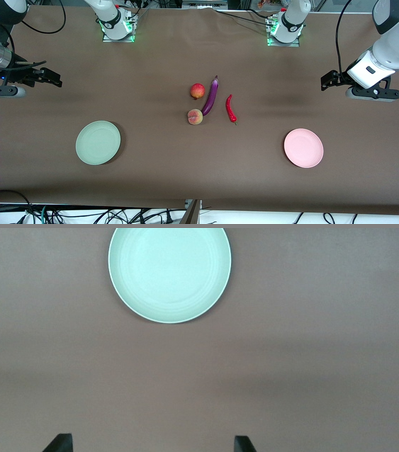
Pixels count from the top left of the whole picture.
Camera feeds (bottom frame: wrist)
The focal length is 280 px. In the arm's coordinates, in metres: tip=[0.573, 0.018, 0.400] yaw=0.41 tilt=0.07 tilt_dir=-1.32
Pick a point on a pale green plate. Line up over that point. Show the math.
Pale green plate: pixel (169, 259)
Spot straight below the gripper: (168, 335)
Offset right in the image ~ 0.004 m
Offset up in the image ~ 0.148 m
Image right, in the arm's axes = (cos(yaw), sin(yaw)) = (cos(0.41), sin(0.41)) = (0.917, 0.399)
Image up, in the arm's axes = (-sin(yaw), cos(yaw)) = (-0.399, 0.917)
Move = offset right * image right + offset up * image up = 0.004 * (0.917, 0.399) + 0.148 * (-0.399, 0.917) = (-0.055, 0.137) m
Goal = tip + move = (0.573, 0.018) + (-0.055, 0.137) = (0.518, 0.155) m
Distance to move = sqrt((-0.055)**2 + 0.137**2) = 0.148 m
Lined up to begin with (within 0.02 m)? 0.148 >= 0.02, so no
